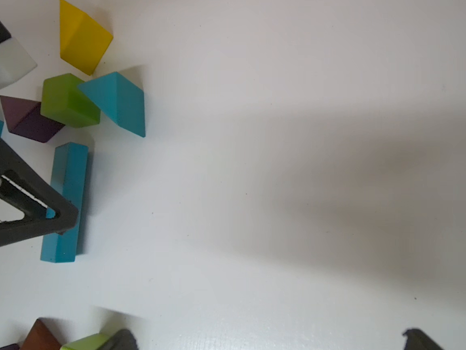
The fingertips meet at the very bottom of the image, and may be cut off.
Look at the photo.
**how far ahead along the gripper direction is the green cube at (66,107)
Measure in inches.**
About 6.2 inches.

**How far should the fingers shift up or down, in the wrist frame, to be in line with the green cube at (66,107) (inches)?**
Up: 1.9 inches.

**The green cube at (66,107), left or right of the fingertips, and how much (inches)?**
Left: 6.2 inches.

